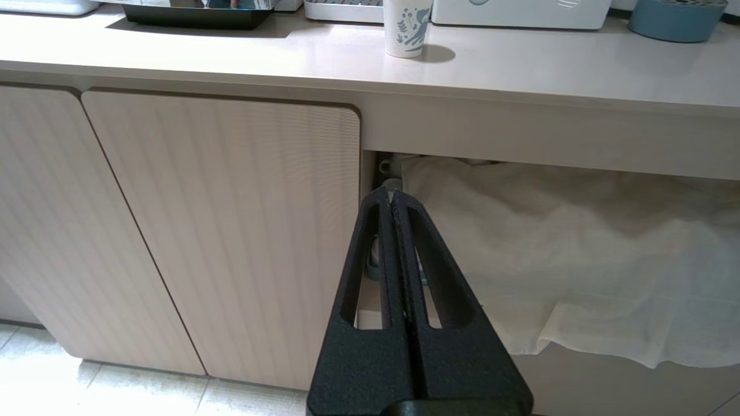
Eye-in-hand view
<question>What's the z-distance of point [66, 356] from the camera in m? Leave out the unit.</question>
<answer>1.166</answer>
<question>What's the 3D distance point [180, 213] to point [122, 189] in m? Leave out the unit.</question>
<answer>0.103</answer>
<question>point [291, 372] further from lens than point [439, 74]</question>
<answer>yes</answer>
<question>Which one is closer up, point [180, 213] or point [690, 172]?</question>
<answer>point [690, 172]</answer>
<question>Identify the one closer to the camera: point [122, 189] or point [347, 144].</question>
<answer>point [347, 144]</answer>
